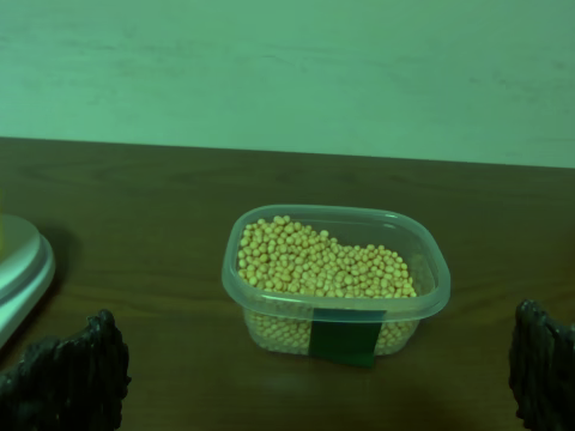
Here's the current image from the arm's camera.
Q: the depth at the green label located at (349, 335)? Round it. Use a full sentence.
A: From the viewpoint of this photo, the green label located at (349, 335) is 10 inches away.
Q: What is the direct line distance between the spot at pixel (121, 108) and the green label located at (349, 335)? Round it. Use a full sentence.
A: The distance separating the spot at pixel (121, 108) and the green label located at (349, 335) is roughly 19 inches.
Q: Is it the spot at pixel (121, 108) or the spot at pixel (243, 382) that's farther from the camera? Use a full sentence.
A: From the camera's viewpoint, the farther of the spot at pixel (121, 108) and the spot at pixel (243, 382) is the spot at pixel (121, 108).
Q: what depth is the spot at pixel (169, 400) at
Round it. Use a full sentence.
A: The spot at pixel (169, 400) lies at roughly 10 inches from the camera.
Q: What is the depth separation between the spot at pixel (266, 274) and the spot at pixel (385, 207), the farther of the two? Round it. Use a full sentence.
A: How much farther the spot at pixel (385, 207) is than the spot at pixel (266, 274) from the camera: 9 inches.
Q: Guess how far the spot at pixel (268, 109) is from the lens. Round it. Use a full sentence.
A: By my estimate, the spot at pixel (268, 109) is 23 inches from the camera.
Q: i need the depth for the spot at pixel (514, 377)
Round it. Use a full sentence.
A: The distance from the camera to the spot at pixel (514, 377) comes out to 3 inches.
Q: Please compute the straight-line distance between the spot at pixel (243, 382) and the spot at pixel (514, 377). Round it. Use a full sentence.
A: As the crow flies, the spot at pixel (243, 382) to the spot at pixel (514, 377) is 9 inches.
